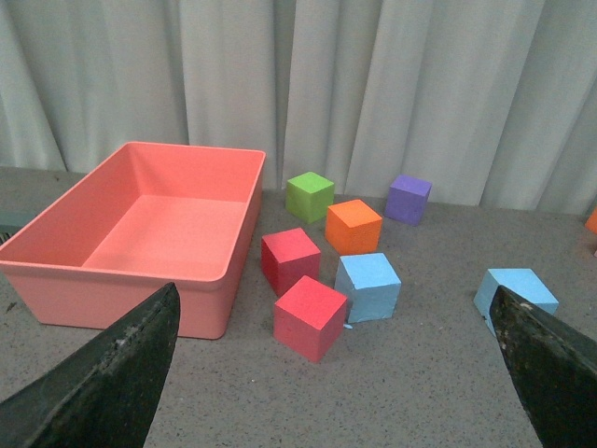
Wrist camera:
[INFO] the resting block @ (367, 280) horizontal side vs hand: right
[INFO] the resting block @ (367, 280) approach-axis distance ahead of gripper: 27.3 cm
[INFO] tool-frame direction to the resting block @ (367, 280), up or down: down
